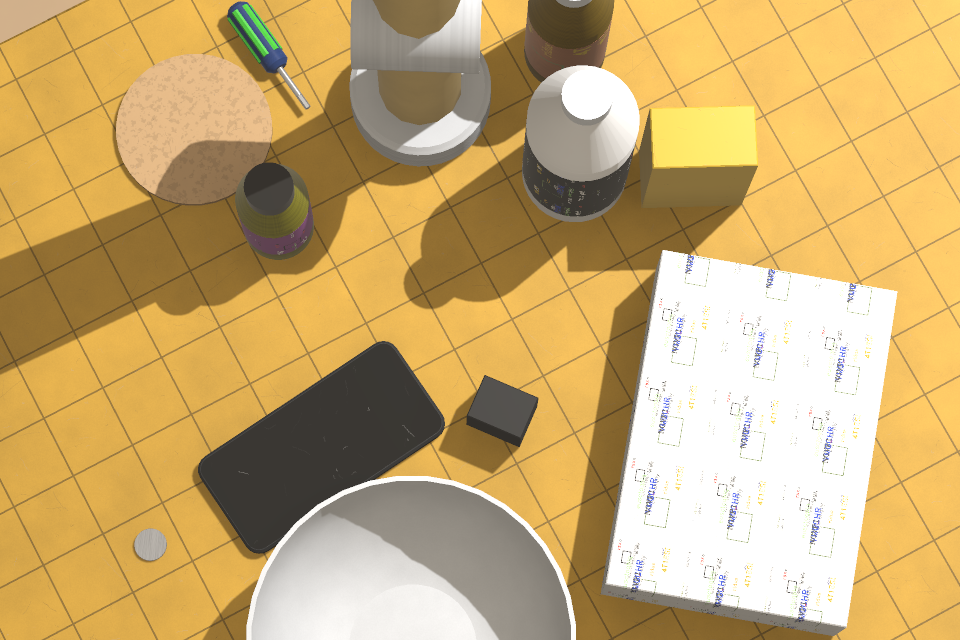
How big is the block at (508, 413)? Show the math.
Real span: about 3.7 cm
Edge pixels: (474, 399), (529, 422)
Span in the image = sqrt((529 - 474)^2 + (422 - 399)^2) = 60 px
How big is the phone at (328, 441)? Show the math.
Real span: about 14.7 cm
Edge pixels: (223, 512), (419, 381)
Span in the image = sqrt((419 - 223)^2 + (512 - 381)^2) = 236 px
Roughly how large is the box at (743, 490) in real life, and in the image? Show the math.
Real span: about 21.4 cm
Edge pixels: (722, 615), (781, 271)
Span in the image = sqrt((781 - 722)^2 + (615 - 271)^2) = 349 px
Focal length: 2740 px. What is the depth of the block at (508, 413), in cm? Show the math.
Depth = focal length * real span / span in the image = 2740 * 3.7 / 60 = 169.0 cm
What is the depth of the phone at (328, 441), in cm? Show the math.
Depth = focal length * real span / span in the image = 2740 * 14.7 / 236 = 170.7 cm
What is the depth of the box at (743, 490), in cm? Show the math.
Depth = focal length * real span / span in the image = 2740 * 21.4 / 349 = 168.0 cm
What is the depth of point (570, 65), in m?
1.718
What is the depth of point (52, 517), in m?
1.711
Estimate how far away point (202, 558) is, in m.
1.706
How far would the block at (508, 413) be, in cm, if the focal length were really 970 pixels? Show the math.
Depth = focal length * real span / span in the image = 970 * 3.7 / 60 = 59.8 cm
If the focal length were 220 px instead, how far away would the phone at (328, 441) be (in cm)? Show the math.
Depth = focal length * real span / span in the image = 220 * 14.7 / 236 = 13.7 cm
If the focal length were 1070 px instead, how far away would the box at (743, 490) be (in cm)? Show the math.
Depth = focal length * real span / span in the image = 1070 * 21.4 / 349 = 65.6 cm
